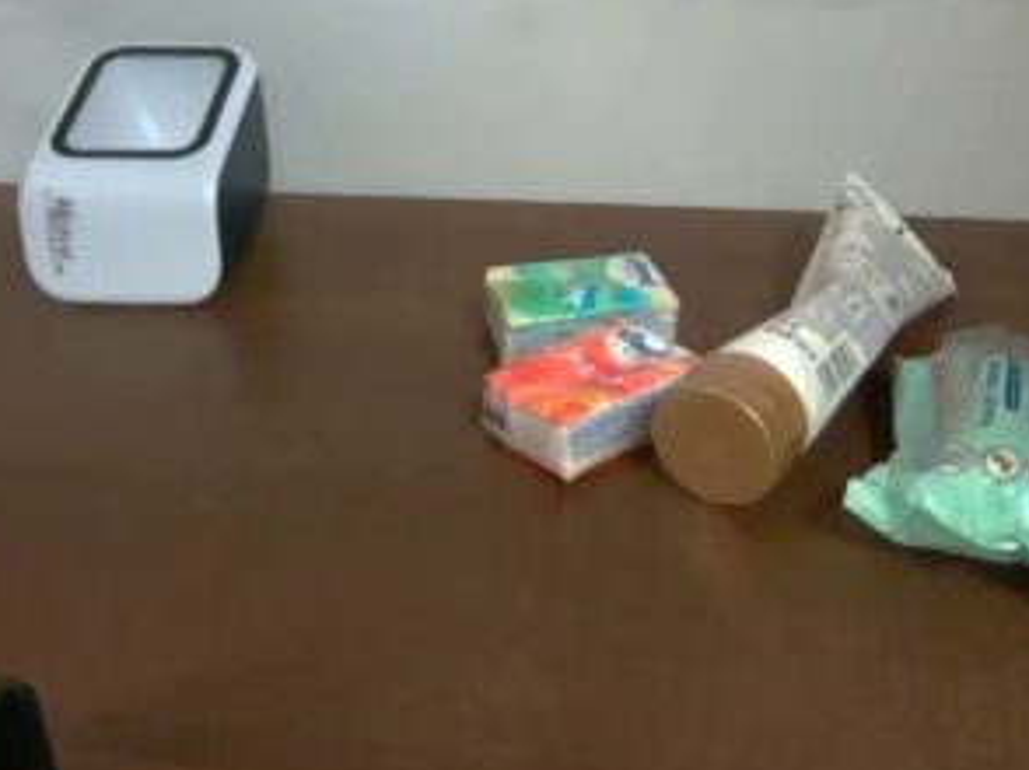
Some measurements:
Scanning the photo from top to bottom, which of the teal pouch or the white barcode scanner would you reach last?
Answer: The teal pouch
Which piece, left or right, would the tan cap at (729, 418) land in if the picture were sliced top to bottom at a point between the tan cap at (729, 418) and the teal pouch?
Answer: Left
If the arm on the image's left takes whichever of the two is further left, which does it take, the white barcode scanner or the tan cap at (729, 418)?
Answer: The white barcode scanner
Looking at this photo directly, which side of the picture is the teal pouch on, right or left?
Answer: Right
